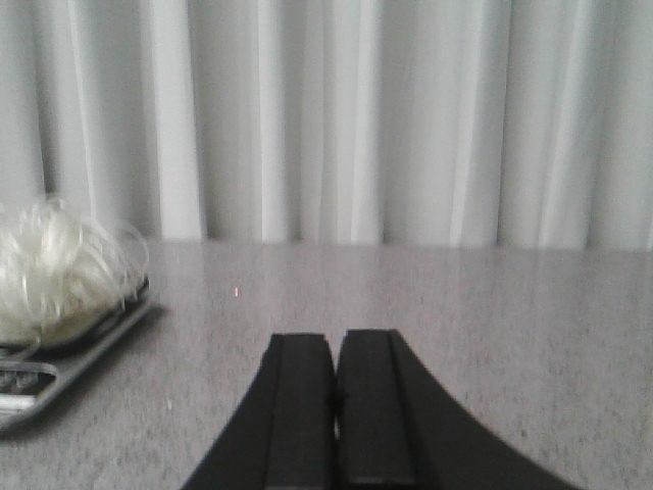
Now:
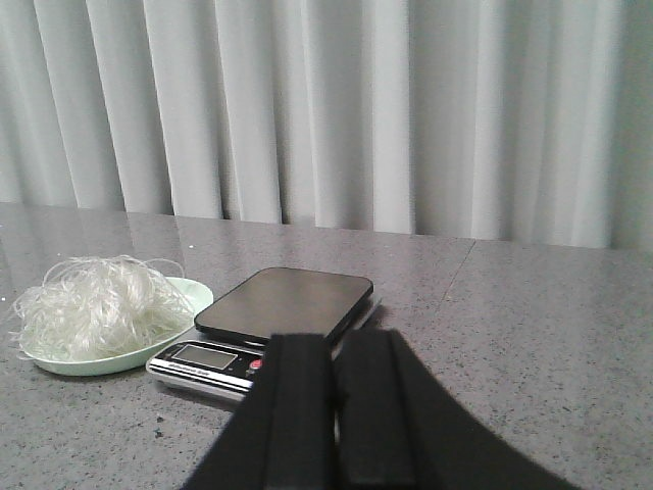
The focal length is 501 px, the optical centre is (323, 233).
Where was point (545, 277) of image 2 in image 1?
[327, 268]
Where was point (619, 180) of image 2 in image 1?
[386, 182]
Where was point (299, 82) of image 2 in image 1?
[69, 74]
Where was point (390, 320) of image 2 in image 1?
[169, 316]
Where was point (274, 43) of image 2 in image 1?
[38, 29]
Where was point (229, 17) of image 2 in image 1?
out of view
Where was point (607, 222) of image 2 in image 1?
[378, 220]
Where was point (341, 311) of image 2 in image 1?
[105, 305]
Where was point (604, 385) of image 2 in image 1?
hidden
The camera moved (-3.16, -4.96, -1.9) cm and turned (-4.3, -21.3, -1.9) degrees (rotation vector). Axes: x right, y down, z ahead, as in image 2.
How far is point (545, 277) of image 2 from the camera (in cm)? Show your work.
Same point in image 1: (327, 268)
Lens distortion: small
With the camera's turn undone = (327, 268) rotated by (4.3, 21.3, 1.9) degrees = (522, 235)
Disparity in y = 235 - 277 = -42 px
Pixels from centre = 235 - 233 = 2 px
Depth = (focal length * move down - pixels from centre * move ahead) / disparity = (501 * (-4.96) - 2 * (-1.9)) / (-42) = (-2484.96 - (-3.8)) / (-42) = -2481.16 / (-42) = 59.1 cm
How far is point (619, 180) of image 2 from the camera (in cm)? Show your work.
Same point in image 1: (386, 182)
Lens distortion: small
With the camera's turn undone = (386, 182) rotated by (4.3, 21.3, 1.9) degrees = (599, 140)
Disparity in y = 140 - 180 = -40 px
Pixels from centre = 140 - 233 = -93 px
Depth = (focal length * move down - pixels from centre * move ahead) / disparity = (501 * (-4.96) - (-93) * (-1.9)) / (-40) = (-2484.96 - 176.7) / (-40) = -2661.66 / (-40) = 66.5 cm
